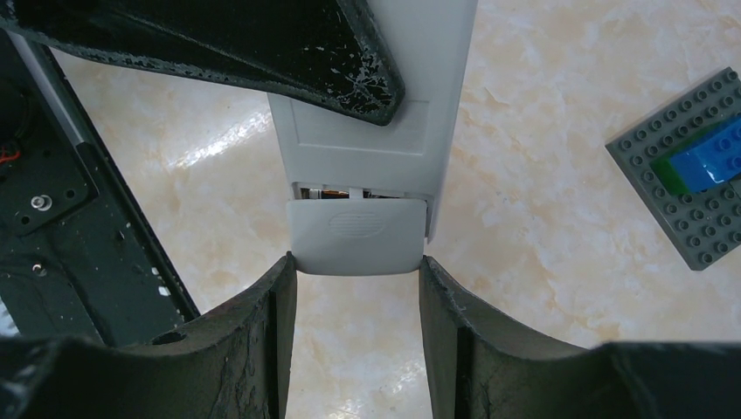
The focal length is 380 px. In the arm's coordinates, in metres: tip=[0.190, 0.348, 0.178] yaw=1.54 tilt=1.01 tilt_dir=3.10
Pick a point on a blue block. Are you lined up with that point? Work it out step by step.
Blue block: pixel (706, 163)
Going straight down, the gripper lands at: (360, 264)
Offset right in the image ~ 0.257 m
Offset up in the image ~ 0.076 m
Image right, in the arm's axes = (cos(yaw), sin(yaw)) = (cos(1.54), sin(1.54)) = (0.031, 1.000)
Image up, in the arm's axes = (-sin(yaw), cos(yaw)) = (-1.000, 0.031)
Move = offset right * image right + offset up * image up = 0.257 * (0.031, 1.000) + 0.076 * (-1.000, 0.031) = (-0.068, 0.259) m
New position = tip + move = (0.190, 0.348) + (-0.068, 0.259) = (0.122, 0.607) m
Length of the move = sqrt((-0.068)**2 + 0.259**2) = 0.268 m
Lined up (within 0.02 m)? 0.268 >= 0.02, so no
